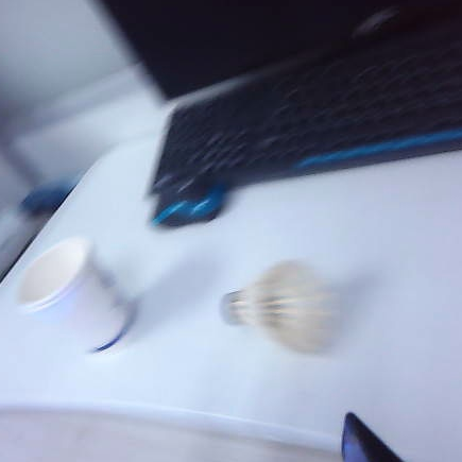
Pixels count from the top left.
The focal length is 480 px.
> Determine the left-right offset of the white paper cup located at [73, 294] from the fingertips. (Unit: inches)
left 3.8 in
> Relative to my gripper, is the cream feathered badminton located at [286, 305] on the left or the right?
right
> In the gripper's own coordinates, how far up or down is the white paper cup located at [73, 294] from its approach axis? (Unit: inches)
down 6.2 in
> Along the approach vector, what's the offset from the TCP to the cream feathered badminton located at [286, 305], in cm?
21.4 cm
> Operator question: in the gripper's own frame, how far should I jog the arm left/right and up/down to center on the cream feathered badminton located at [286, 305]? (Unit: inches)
right 2.6 in, then down 5.8 in
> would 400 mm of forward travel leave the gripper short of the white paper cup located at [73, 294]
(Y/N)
N
